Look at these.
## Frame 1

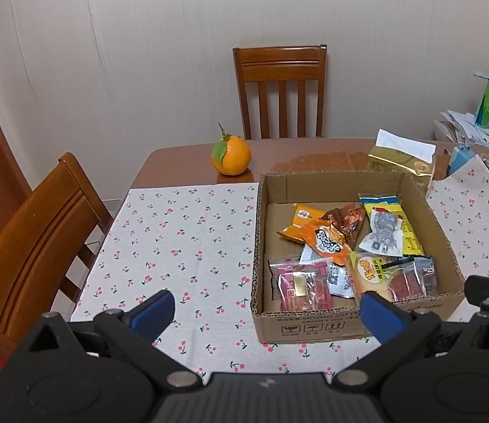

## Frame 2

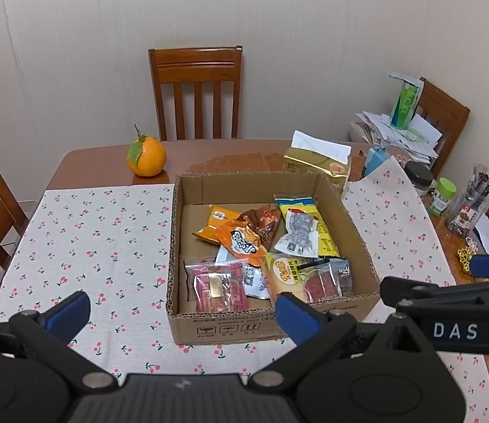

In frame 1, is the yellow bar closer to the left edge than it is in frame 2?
no
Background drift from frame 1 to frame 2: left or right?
left
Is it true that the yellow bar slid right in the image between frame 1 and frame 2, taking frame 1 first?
no
